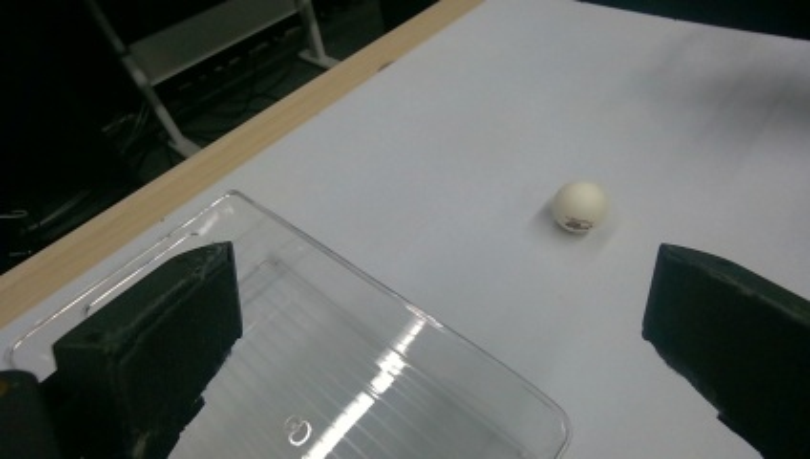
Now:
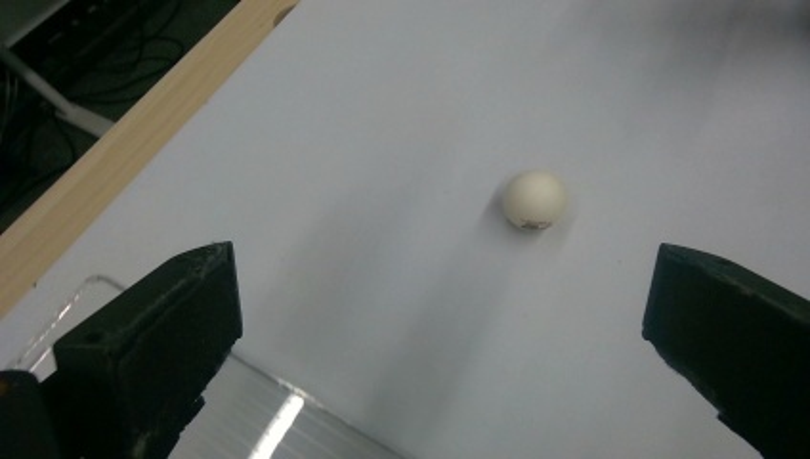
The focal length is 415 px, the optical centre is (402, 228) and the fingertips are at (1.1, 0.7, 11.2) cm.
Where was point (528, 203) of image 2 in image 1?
[572, 203]
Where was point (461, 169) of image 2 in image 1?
[519, 183]
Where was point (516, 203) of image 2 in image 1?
[563, 204]
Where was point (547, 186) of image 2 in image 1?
[591, 191]
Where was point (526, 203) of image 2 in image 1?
[570, 203]
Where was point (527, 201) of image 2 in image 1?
[572, 201]
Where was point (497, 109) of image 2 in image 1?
[556, 144]
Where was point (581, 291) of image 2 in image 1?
[615, 285]
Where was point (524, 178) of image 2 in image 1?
[572, 185]
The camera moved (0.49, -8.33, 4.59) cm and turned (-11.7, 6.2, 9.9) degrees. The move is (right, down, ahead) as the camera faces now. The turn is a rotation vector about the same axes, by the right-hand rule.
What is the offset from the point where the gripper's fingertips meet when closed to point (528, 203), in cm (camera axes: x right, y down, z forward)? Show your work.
Match in image 1: (572, 203)
Lens distortion: small
Without the rotation = (572, 203) rotated by (11.7, -6.2, -9.9) degrees = (513, 93)
Shift in y = 93 - 203 = -110 px
Pixels from centre = 93 - 228 = -135 px
Depth = (focal length * move down - pixels from centre * move ahead) / shift = (415 * (-8.33) - (-135) * 4.59) / (-110) = (-3456.95 - (-619.65)) / (-110) = -2837.3 / (-110) = 25.8 cm
Right of the camera = (x - centre x) * depth / focal length = (528 - 402) * 25.8 / 415 = 7.8 cm
Down from the camera = (y - centre y) * depth / focal length = (203 - 228) * 25.8 / 415 = -1.6 cm
Offset = (right, down, depth) - fingertips = (7.8, -1.6, 25.8) - (1.1, 0.7, 11.2) = (6.7, -2.3, 14.6) cm
Would closing now pinch that exact spot? no
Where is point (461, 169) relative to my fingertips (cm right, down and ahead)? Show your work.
Match in image 1: (519, 183)
Lens distortion: small
Without the rotation = (519, 183) rotated by (11.7, -6.2, -9.9) degrees = (459, 80)
Shift in y = 80 - 169 = -89 px
Pixels from centre = 80 - 228 = -148 px
Depth = (focal length * move down - pixels from centre * move ahead) / shift = (415 * (-8.33) - (-148) * 4.59) / (-89) = (-3456.95 - (-679.32)) / (-89) = -2777.63 / (-89) = 31.2 cm
Right of the camera = (x - centre x) * depth / focal length = (461 - 402) * 31.2 / 415 = 4.4 cm
Down from the camera = (y - centre y) * depth / focal length = (169 - 228) * 31.2 / 415 = -4.4 cm
Offset = (right, down, depth) - fingertips = (4.4, -4.4, 31.2) - (1.1, 0.7, 11.2) = (3.3, -5.1, 20.0) cm
Would closing now pinch that exact spot? no
